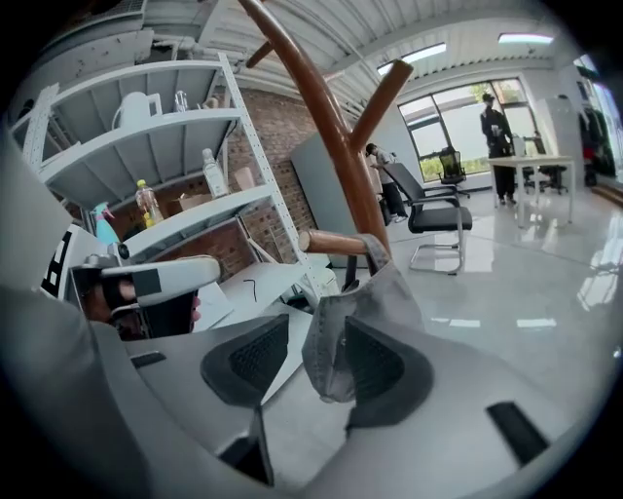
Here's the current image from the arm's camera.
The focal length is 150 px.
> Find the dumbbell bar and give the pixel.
no dumbbell bar visible
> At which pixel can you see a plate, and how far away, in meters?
plate not found
> Give a pixel on the low peg, and its distance along the optical axis in meters.
(335,243), 0.11 m
